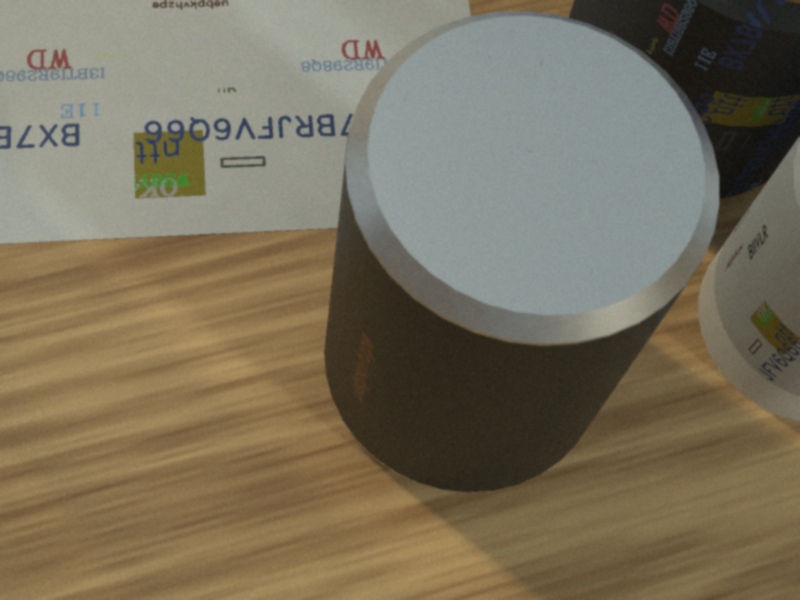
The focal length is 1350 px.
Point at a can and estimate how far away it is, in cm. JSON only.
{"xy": [508, 243], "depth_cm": 25.3}
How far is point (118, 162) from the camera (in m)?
0.376
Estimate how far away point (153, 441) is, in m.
0.345
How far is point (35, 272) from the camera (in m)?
0.361
